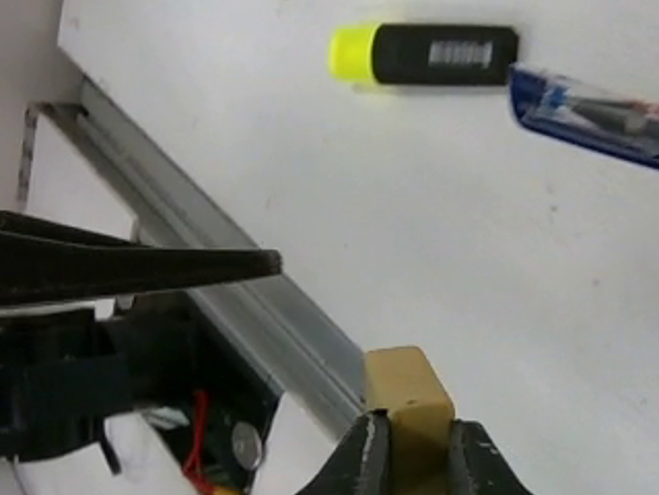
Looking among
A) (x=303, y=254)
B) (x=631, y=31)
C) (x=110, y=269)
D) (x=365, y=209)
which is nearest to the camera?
(x=110, y=269)

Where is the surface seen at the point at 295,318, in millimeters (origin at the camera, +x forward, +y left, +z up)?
(467, 19, -41)

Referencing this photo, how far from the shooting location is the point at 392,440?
138mm

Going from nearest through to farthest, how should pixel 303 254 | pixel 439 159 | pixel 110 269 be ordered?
pixel 110 269 → pixel 439 159 → pixel 303 254

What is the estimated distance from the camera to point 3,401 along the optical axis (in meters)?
0.44

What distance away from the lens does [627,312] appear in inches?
11.56

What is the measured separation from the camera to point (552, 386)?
1.054ft

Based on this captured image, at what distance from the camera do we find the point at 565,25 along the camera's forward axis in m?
0.31

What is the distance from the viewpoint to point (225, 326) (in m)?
0.51

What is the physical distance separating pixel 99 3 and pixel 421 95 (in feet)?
1.15

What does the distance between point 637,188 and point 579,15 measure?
0.07m

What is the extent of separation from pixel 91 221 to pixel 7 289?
508 mm

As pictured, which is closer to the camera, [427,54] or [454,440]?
[454,440]

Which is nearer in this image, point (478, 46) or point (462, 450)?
point (462, 450)

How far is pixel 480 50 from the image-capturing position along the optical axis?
333mm

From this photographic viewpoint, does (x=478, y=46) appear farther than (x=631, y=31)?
Yes

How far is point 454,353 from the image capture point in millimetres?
364

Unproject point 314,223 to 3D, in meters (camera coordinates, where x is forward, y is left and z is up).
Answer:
(0.443, 0.007, 0.012)

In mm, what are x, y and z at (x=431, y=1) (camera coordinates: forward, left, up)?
(369, -46, 109)

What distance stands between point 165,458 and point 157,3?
0.31 metres

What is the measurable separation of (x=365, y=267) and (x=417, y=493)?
273 mm

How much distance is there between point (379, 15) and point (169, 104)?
20.8 cm

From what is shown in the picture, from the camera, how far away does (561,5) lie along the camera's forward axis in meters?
0.32
